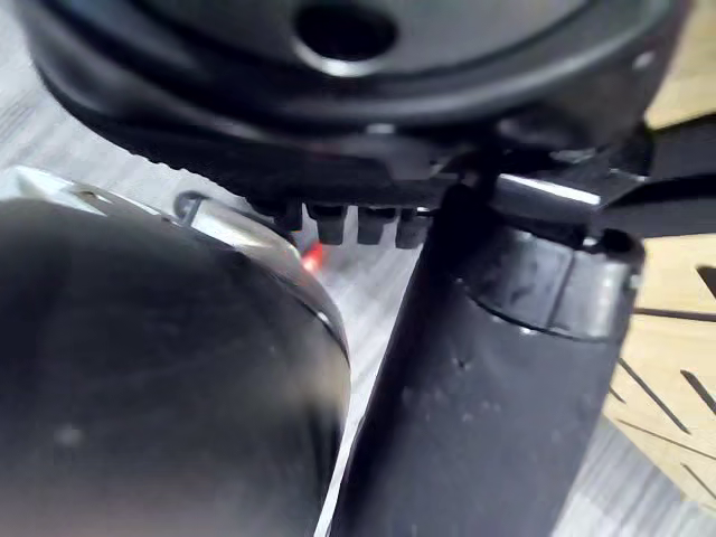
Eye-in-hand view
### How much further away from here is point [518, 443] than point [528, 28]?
The camera's distance to point [518, 443] is greater than its distance to point [528, 28] by 0.021 m.

